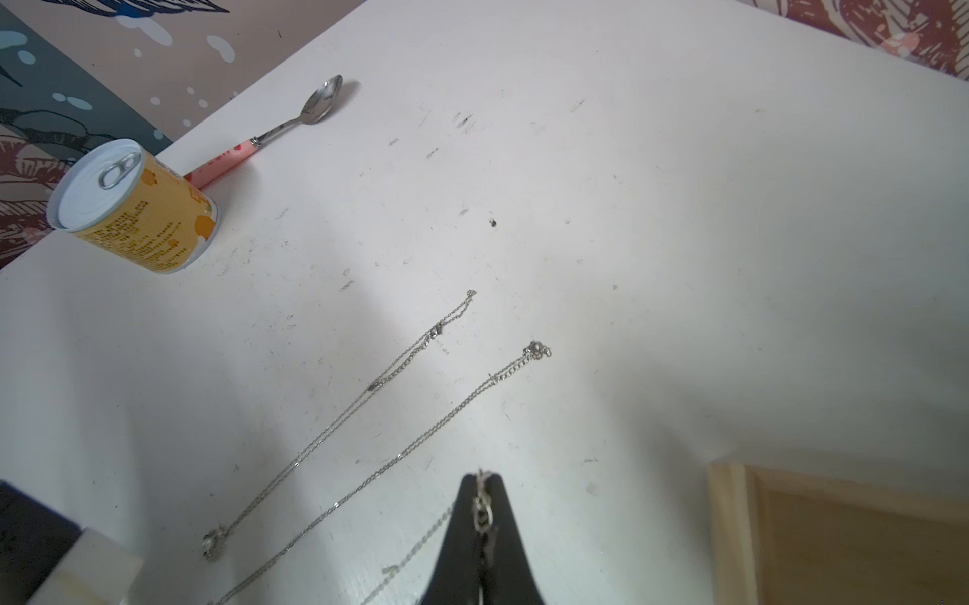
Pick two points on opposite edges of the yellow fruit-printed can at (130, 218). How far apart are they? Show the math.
Physical span ≈ 7.1 cm
Edge pixels: (115, 253), (157, 160)
Apparent span = √((157 − 115)² + (253 − 160)²) = 102 px
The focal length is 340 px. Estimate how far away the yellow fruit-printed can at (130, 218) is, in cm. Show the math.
Distance = focal length × physical span ÷ apparent span = 340 × 7.1 ÷ 102 = 23.7 cm
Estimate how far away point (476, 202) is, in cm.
24.3
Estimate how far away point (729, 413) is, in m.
0.17
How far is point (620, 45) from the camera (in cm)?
27.4
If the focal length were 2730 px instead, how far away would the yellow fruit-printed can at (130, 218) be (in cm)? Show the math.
Distance = focal length × physical span ÷ apparent span = 2730 × 7.1 ÷ 102 = 190.0 cm
